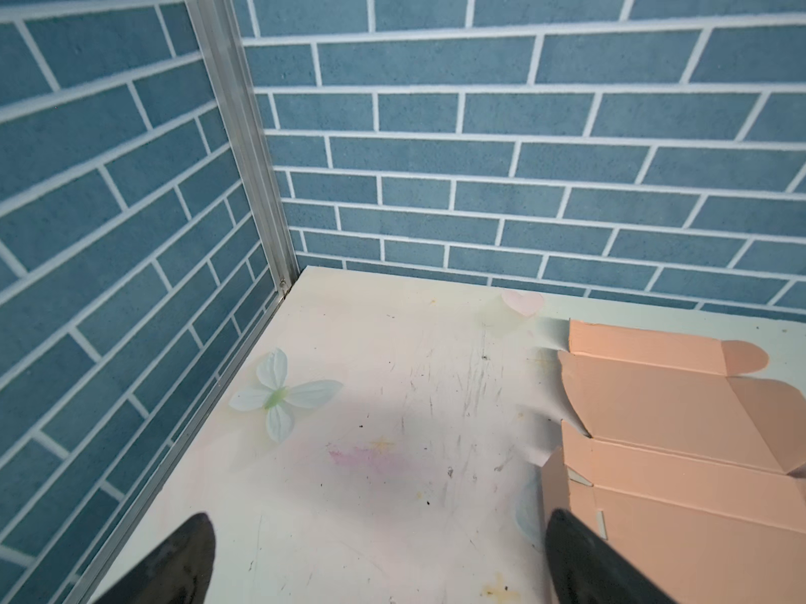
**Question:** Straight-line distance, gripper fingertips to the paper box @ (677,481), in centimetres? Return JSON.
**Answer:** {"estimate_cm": 32.7}

